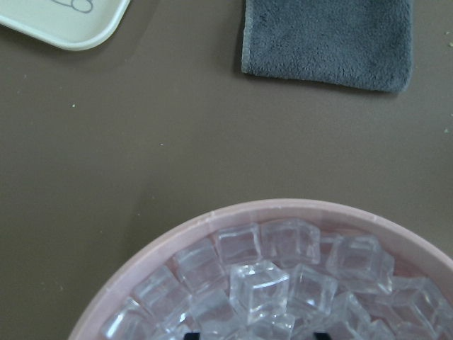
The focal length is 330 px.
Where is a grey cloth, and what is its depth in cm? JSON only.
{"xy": [348, 42], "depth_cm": 24.1}
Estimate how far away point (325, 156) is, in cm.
24.1
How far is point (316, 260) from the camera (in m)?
0.180
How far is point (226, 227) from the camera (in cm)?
18.2
